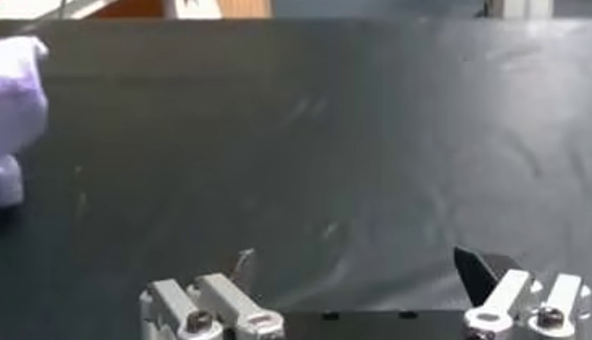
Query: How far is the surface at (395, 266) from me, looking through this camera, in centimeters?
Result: 29.8 centimeters.
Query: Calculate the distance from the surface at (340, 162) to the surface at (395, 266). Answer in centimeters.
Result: 11.2 centimeters.
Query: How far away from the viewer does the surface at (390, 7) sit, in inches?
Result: 122.6 inches.
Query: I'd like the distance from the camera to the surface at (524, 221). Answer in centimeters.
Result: 31.2 centimeters.
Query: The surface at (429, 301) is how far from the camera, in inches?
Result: 10.7 inches.
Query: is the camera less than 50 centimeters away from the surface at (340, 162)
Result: Yep.
